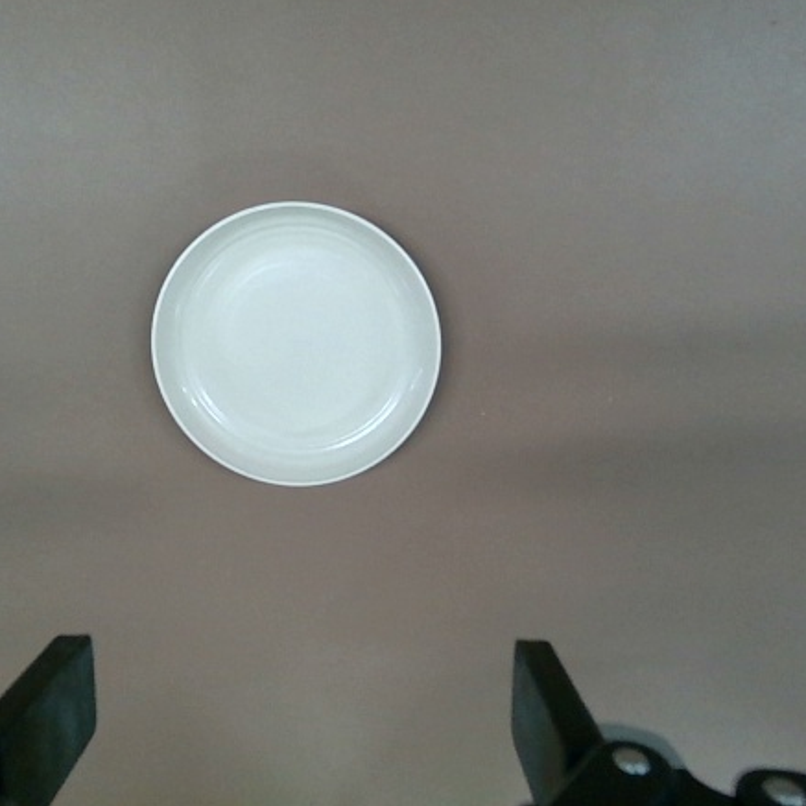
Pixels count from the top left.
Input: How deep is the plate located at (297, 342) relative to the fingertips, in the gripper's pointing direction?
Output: about 35.3cm
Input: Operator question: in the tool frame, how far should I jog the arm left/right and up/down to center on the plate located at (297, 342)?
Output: left 2.8cm, then up 5.7cm
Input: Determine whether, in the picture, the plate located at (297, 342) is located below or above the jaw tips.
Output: above
